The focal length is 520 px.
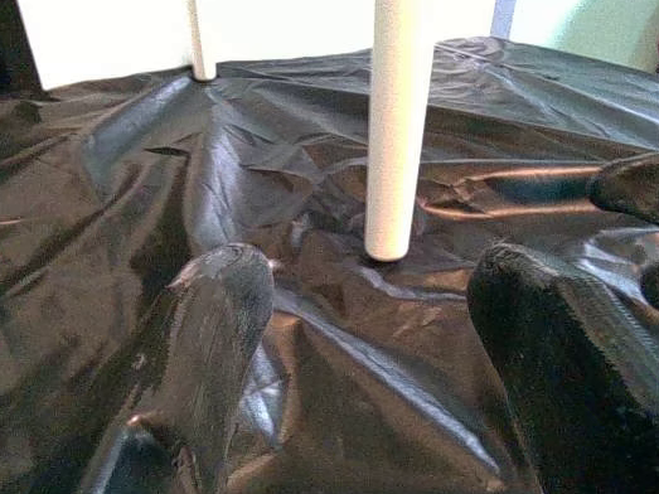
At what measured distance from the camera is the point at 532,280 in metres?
0.078

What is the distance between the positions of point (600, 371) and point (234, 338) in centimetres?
5.2

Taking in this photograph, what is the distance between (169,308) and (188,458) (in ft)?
0.065

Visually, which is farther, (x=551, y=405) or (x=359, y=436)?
(x=359, y=436)

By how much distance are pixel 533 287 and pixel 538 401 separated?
17 millimetres

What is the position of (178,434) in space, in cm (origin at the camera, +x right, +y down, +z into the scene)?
(-1.8, 2.2, 6.1)

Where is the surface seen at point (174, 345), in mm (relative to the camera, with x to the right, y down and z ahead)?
(-20, 13, 65)

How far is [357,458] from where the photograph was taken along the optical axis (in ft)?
0.593

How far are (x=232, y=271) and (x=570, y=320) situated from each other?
53mm

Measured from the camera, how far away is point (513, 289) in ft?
0.276

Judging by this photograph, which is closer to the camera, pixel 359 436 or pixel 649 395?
pixel 649 395

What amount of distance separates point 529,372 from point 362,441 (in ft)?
0.394

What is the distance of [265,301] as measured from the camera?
0.101 meters

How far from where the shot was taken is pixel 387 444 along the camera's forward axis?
0.185m

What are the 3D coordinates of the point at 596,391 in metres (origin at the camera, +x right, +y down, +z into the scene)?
(0.033, 0.018, 0.062)

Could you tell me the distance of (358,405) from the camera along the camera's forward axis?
0.645 feet

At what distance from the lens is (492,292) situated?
0.307 feet

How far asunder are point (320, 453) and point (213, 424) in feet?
0.401

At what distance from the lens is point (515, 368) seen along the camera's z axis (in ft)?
0.274

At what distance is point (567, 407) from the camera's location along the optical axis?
2.67 inches
